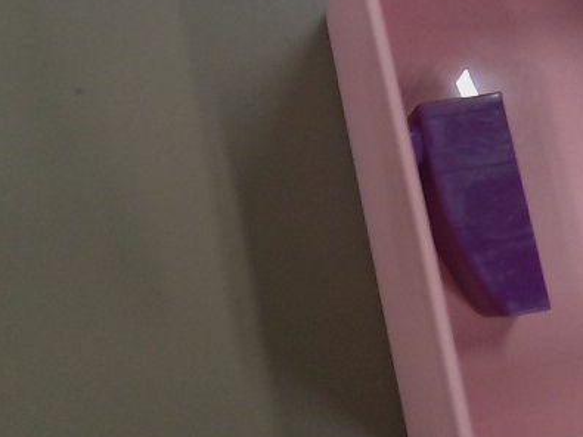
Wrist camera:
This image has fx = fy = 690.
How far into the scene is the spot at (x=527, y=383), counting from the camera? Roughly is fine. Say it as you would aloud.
three hundred four millimetres
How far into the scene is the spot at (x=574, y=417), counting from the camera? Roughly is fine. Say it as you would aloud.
three hundred four millimetres
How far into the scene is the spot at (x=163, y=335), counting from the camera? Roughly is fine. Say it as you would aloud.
two hundred ninety-five millimetres
